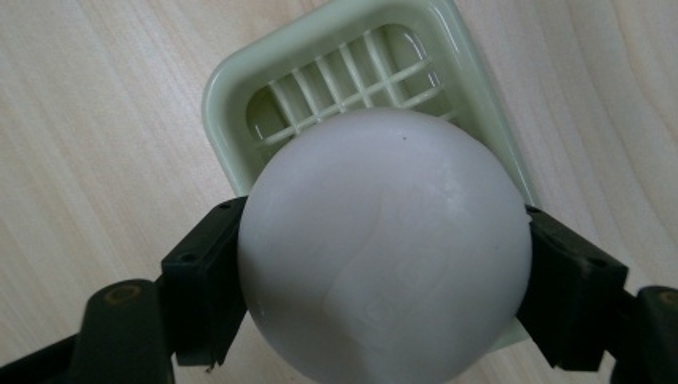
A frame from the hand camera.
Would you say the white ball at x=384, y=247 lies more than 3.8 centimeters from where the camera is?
Yes
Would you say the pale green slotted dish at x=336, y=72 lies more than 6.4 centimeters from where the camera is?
Yes
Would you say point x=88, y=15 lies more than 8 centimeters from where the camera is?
Yes
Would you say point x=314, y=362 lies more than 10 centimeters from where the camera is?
No
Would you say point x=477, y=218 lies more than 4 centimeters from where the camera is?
Yes
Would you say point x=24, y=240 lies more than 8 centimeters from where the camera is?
Yes
